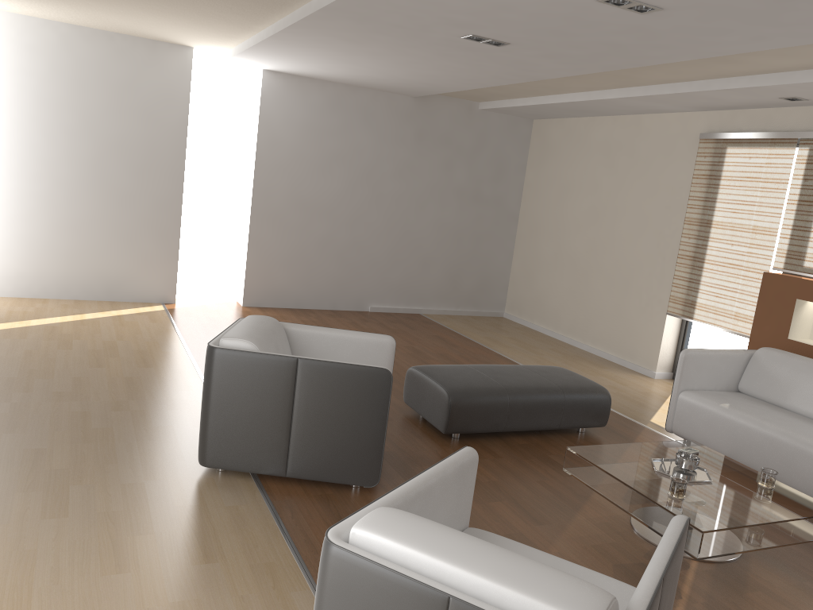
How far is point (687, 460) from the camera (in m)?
3.514
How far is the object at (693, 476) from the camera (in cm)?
351.3
